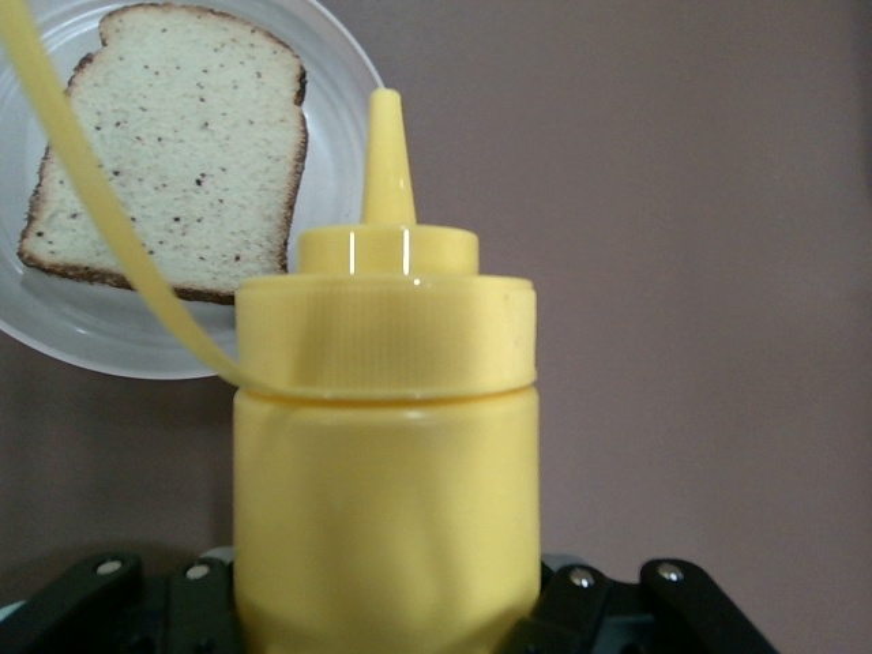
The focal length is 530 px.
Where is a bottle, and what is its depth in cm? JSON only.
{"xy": [386, 480], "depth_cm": 8.1}
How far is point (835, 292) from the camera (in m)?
0.360
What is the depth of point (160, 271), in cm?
22.6
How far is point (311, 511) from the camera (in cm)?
8.3
